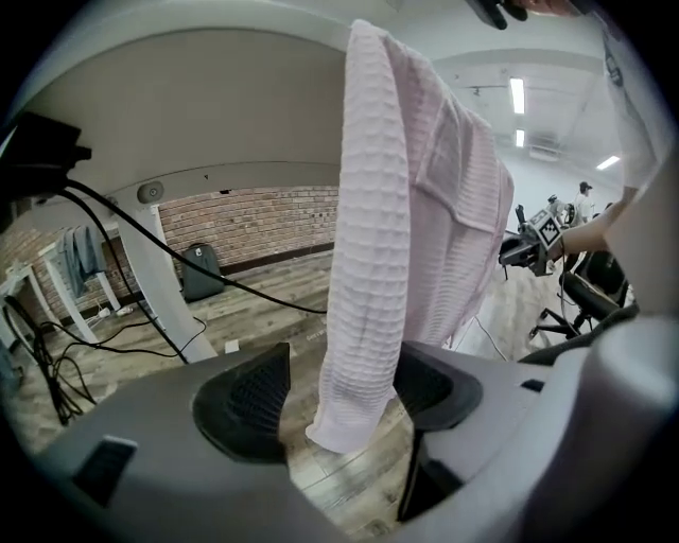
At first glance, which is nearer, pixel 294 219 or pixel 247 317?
pixel 247 317

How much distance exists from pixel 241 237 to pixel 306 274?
688 mm

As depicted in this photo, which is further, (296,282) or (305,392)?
(296,282)

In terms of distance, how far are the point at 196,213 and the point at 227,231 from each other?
0.30m

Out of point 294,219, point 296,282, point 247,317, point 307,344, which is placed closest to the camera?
point 307,344

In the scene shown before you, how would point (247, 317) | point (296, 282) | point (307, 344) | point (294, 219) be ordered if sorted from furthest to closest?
point (294, 219) > point (296, 282) > point (247, 317) > point (307, 344)

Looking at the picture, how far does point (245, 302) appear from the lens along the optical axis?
1.00 m

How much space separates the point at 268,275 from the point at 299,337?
0.79m

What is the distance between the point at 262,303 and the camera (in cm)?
100.3

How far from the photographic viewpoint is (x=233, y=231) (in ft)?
4.12

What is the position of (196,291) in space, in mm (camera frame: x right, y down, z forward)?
(-1084, 178, 979)

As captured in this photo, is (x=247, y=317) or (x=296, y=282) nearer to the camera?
(x=247, y=317)

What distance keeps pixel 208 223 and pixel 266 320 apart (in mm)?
985

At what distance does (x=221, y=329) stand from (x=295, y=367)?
516 mm

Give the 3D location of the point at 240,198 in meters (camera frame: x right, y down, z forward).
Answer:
(-0.847, -0.593, 1.187)

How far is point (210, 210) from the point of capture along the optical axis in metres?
1.07

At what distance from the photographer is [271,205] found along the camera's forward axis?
136.6 cm

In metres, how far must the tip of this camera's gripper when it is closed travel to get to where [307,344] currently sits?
0.74

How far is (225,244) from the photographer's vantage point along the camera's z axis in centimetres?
124.6

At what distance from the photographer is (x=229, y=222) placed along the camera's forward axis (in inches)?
47.41

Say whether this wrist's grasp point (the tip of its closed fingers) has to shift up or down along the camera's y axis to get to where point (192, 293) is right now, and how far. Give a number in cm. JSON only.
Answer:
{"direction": "down", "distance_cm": 14.1}

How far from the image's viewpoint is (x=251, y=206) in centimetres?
127.0

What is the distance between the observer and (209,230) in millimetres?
1123

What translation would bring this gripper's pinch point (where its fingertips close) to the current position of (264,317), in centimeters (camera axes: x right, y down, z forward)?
(-45.6, 24.8, 78.2)

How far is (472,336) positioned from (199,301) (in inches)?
73.58

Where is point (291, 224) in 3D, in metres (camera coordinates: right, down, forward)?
(-0.484, -0.442, 1.555)
